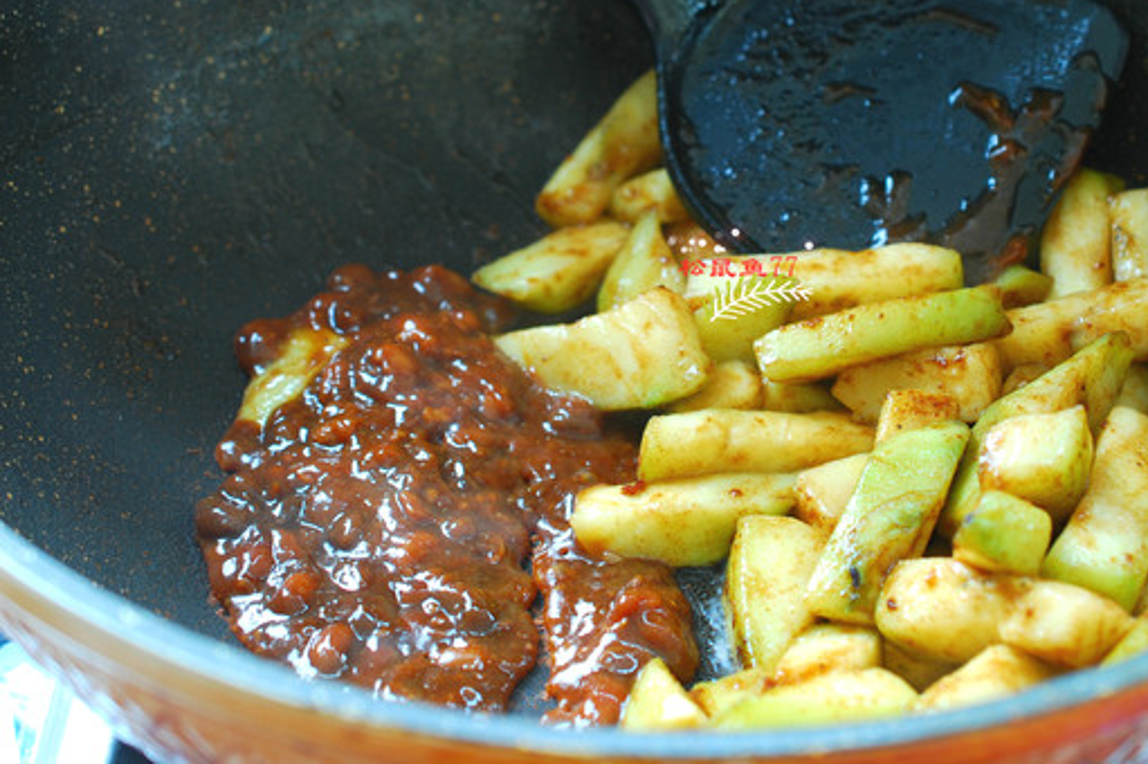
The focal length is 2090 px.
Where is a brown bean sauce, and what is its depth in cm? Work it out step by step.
Position in the image: (430, 513)
Opposite edges: (237, 342), (627, 688)
Size in pixels = √((627 − 237)² + (688 − 342)²) = 521 px
Actual size ≈ 11.0 cm
Depth = focal length × actual size ÷ size in pixels = 2090 × 11.0 ÷ 521 = 44.1 cm
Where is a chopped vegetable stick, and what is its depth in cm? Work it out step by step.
Position in the image: (605, 158)
Opposite edges: (551, 223), (654, 73)
Size in pixels = √((654 − 551)² + (223 − 73)²) = 182 px
Actual size ≈ 4.5 cm
Depth = focal length × actual size ÷ size in pixels = 2090 × 4.5 ÷ 182 = 51.7 cm
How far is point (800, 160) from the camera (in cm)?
48.6
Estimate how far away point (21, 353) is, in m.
0.43
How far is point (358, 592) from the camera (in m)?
0.43
